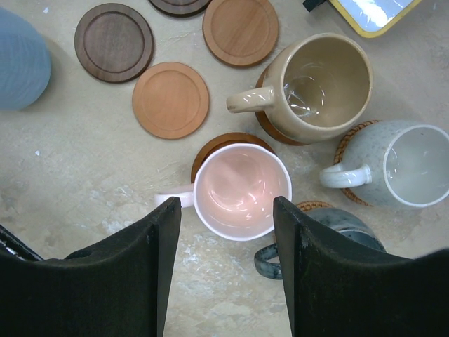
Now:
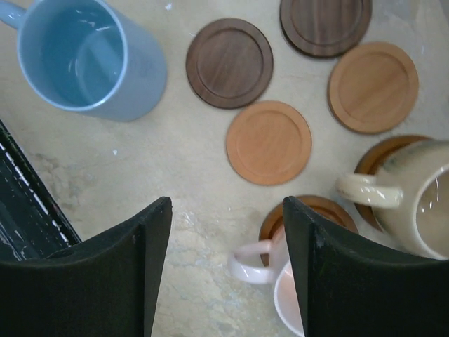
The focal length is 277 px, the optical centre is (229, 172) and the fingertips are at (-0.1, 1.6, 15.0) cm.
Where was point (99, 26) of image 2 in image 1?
out of view
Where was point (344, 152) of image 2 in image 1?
[239, 88]
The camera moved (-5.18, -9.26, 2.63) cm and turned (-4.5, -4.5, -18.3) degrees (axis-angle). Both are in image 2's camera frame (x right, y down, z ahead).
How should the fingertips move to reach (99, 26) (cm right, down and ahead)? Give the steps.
Same point in image 1: out of view, so can't triangulate
Depth by eye: about 27.8 cm
Right of the camera: about -13.2 cm
Down from the camera: about -14.9 cm
Offset = (right, down, depth) - fingertips = (-13.2, -14.9, 27.8) - (-0.1, 1.6, 15.0) = (-13.1, -16.5, 12.8) cm
Would closing now pinch that exact spot? no
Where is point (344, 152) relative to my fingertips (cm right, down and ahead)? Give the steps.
Same point in image 1: (239, 88)
Lens distortion: small
With the camera's turn undone = (239, 88) rotated by (4.5, 4.5, 18.3) degrees = (292, 74)
Parallax in y = 74 - 152 = -78 px
Pixels from centre = 74 - 172 = -98 px
Depth = (focal length * move down - pixels from centre * move ahead) / parallax = (277 * (-9.26) - (-98) * 2.63) / (-78) = (-2565.02 - (-257.74)) / (-78) = -2307.28 / (-78) = 29.6 cm
Right of the camera: about 12.5 cm
Down from the camera: about -2.1 cm
Offset = (right, down, depth) - fingertips = (12.5, -2.1, 29.6) - (-0.1, 1.6, 15.0) = (12.6, -3.7, 14.6) cm
Would closing now pinch that exact spot? no
